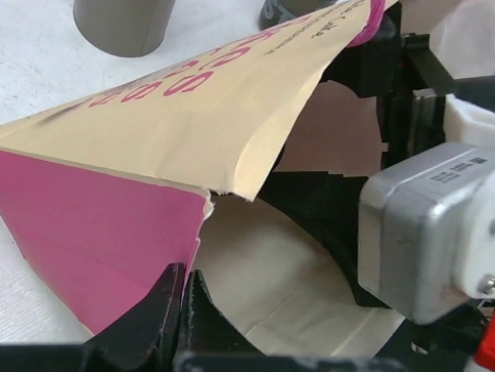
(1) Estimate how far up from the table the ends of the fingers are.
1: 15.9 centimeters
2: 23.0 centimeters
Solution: 2
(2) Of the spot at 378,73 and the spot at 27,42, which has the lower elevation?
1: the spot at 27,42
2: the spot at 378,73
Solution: 1
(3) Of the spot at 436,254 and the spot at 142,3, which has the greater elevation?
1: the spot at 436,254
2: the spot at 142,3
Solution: 1
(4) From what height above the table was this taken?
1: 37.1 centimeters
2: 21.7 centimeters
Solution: 1
